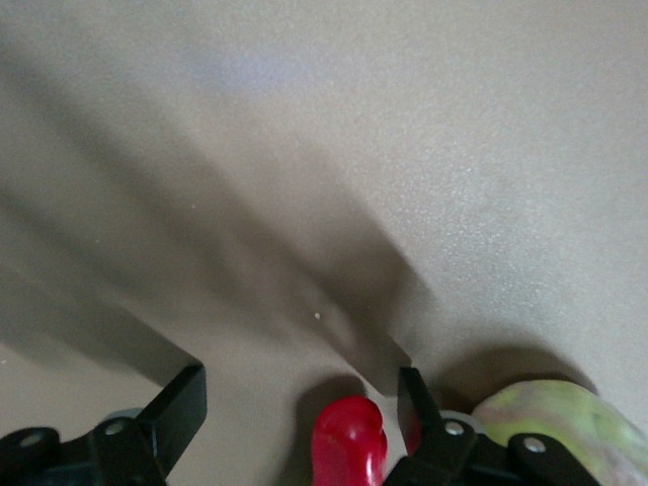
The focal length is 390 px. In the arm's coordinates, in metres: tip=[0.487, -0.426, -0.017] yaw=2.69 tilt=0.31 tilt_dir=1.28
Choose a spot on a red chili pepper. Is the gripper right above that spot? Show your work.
Red chili pepper: at (350, 446)
Where the gripper would land: (302, 395)
Offset right in the image ≈ 0.017 m
Offset up in the image ≈ 0.005 m (as if seen from straight overhead; perspective puts the point's pixel below the landing spot)
Image right, in the arm's axes = (cos(yaw), sin(yaw)) = (cos(2.69), sin(2.69)) = (-0.900, 0.436)
Image up, in the arm's axes = (-sin(yaw), cos(yaw)) = (-0.436, -0.900)
Move = offset right * image right + offset up * image up = 0.017 * (-0.900, 0.436) + 0.005 * (-0.436, -0.900) = (-0.017, 0.003) m
Goal = tip + move = (0.487, -0.426) + (-0.017, 0.003) = (0.470, -0.423) m
Distance to move = sqrt((-0.017)^2 + 0.003^2) = 0.017 m
Lined up (within 0.02 m)? 0.017 < 0.02, so yes
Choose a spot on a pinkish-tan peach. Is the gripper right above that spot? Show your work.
Pinkish-tan peach: at (567, 430)
Where the gripper would land: (302, 395)
Offset right in the image ≈ 0.084 m
Offset up in the image ≈ 0.019 m (as if seen from straight overhead; perspective puts the point's pixel below the landing spot)
Image right, in the arm's axes = (cos(yaw), sin(yaw)) = (cos(2.69), sin(2.69)) = (-0.900, 0.436)
Image up, in the arm's axes = (-sin(yaw), cos(yaw)) = (-0.436, -0.900)
Move = offset right * image right + offset up * image up = 0.084 * (-0.900, 0.436) + 0.019 * (-0.436, -0.900) = (-0.084, 0.020) m
Goal = tip + move = (0.487, -0.426) + (-0.084, 0.020) = (0.403, -0.406) m
Distance to move = sqrt((-0.084)^2 + 0.020^2) = 0.086 m
Lined up (within 0.02 m)? 0.086 >= 0.02, so no
